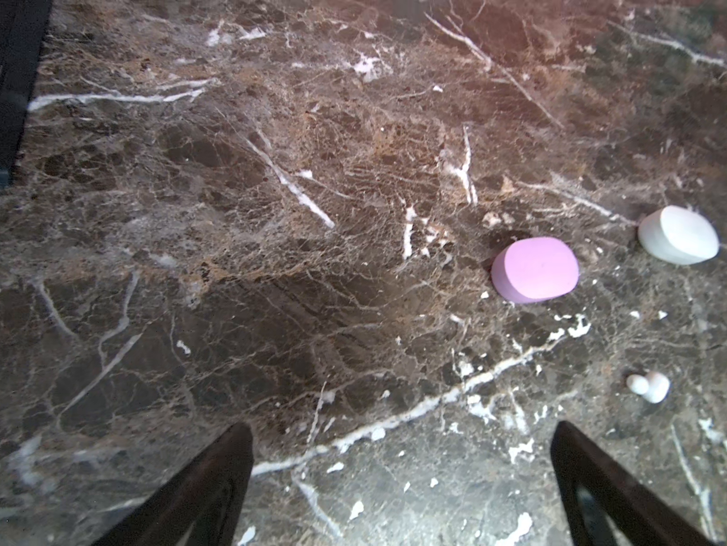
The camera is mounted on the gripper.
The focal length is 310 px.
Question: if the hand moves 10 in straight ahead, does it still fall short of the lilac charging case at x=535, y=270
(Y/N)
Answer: N.

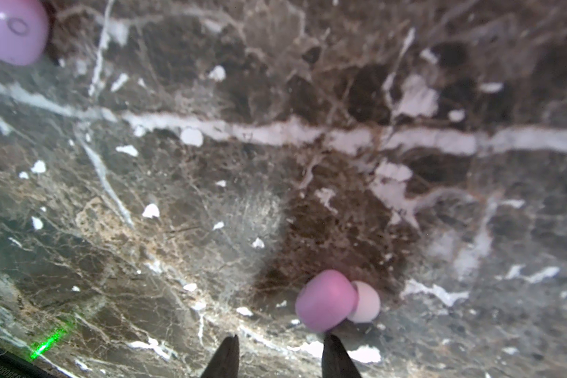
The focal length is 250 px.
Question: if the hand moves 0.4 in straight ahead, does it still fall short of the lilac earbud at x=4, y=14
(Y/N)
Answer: Y.

